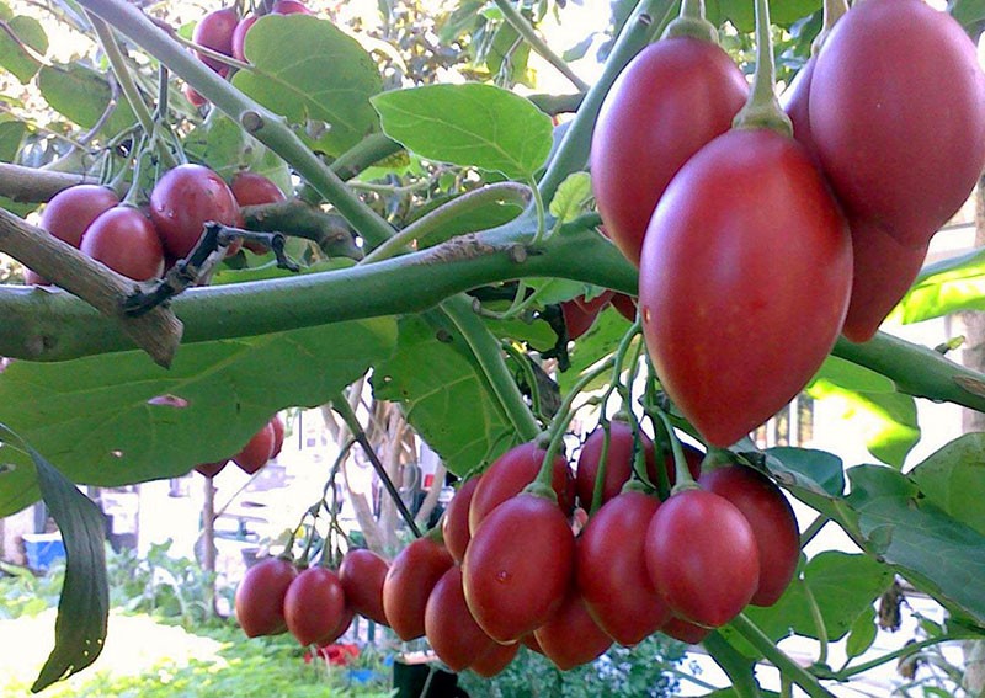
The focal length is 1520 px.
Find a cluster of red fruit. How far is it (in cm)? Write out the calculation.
Location: (154, 225)
Edges: (28, 270), (282, 193)
Size in the image = √((282 − 28)² + (270 − 193)²) = 265 px
Physical size ≈ 15.7 cm
Depth = focal length × physical size ÷ size in the image = 1520 × 15.7 ÷ 265 = 90.1 cm
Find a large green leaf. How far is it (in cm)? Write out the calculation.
Location: (468, 127)
Edges: (373, 105), (549, 143)
Size in the image = √((549 − 373)² + (143 − 105)²) = 180 px
Physical size ≈ 8.9 cm
Depth = focal length × physical size ÷ size in the image = 1520 × 8.9 ÷ 180 = 75.2 cm
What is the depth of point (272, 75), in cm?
105.4
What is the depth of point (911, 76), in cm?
52.2
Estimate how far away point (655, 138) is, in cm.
56.3
